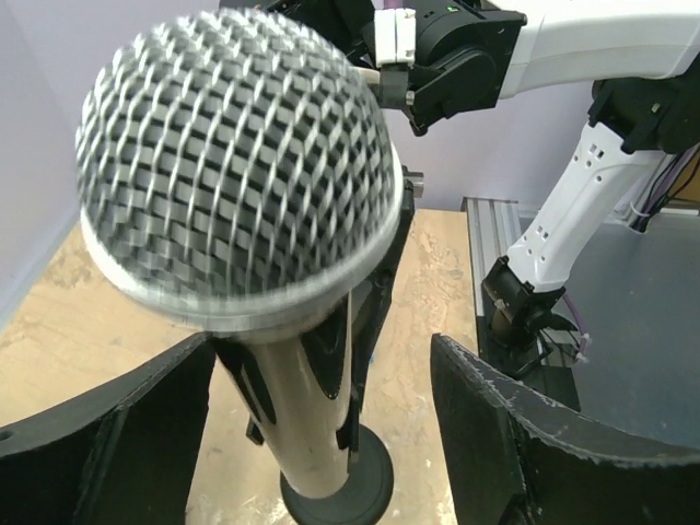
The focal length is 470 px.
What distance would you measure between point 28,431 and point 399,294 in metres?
0.684

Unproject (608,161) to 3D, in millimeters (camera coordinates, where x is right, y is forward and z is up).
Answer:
(243, 440, 95)

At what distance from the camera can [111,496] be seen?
3.18 inches

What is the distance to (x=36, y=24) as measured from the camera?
0.725m

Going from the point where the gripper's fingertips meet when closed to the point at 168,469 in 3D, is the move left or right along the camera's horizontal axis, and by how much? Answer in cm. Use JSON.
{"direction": "left", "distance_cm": 3.3}

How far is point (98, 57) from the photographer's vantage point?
75.3 centimetres

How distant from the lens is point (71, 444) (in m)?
0.070

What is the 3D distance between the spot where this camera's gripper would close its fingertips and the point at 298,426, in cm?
3.8

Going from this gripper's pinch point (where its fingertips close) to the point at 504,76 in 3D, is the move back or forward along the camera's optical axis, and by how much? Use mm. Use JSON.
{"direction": "forward", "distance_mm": 150}

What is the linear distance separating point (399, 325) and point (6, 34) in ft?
2.446

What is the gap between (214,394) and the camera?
62.8 cm

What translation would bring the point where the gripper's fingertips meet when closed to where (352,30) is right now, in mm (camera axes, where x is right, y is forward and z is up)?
(11, 111, 154)

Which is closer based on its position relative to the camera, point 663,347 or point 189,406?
point 189,406

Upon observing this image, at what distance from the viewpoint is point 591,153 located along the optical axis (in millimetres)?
453

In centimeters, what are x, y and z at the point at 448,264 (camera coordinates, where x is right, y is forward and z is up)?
(16.5, 78.8, -0.3)

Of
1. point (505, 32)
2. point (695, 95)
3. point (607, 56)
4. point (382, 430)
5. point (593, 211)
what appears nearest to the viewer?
point (505, 32)

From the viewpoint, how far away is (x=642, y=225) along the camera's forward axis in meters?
0.823

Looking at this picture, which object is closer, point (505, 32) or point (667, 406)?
point (505, 32)

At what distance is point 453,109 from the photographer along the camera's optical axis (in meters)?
0.288

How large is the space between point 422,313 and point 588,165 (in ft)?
1.098

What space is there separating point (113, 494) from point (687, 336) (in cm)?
81.1

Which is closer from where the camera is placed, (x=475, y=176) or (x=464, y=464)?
(x=464, y=464)

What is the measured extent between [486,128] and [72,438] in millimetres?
793

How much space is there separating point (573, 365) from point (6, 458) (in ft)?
2.312

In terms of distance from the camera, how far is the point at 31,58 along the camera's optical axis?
759 mm

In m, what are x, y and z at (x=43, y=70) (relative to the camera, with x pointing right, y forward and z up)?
(-0.518, 0.783, 0.324)

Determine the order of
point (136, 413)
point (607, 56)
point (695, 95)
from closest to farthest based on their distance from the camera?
point (136, 413)
point (607, 56)
point (695, 95)
